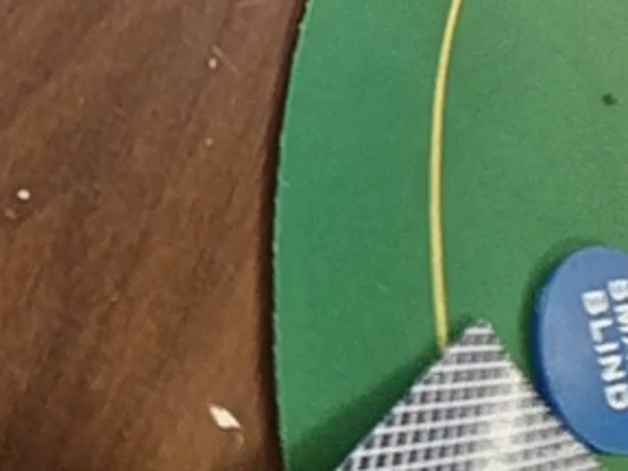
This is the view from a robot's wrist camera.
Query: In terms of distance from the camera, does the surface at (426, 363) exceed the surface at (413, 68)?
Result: no
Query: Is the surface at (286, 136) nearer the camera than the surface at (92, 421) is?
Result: no
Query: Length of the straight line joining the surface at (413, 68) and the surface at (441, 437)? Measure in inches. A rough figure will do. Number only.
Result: 3
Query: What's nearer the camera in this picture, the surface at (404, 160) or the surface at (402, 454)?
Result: surface at (402, 454)
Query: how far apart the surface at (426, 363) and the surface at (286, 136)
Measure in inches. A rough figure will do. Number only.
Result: 2
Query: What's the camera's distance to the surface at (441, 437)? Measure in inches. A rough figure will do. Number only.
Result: 5
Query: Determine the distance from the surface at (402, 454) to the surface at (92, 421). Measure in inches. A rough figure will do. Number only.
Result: 2
